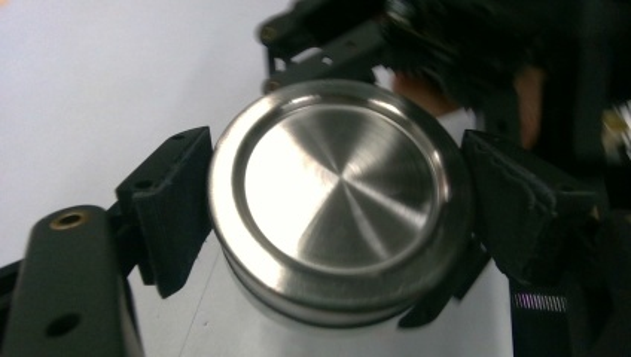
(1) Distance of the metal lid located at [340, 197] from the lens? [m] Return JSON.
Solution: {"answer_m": 0.085}
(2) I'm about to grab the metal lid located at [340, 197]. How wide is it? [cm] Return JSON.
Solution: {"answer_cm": 6.9}
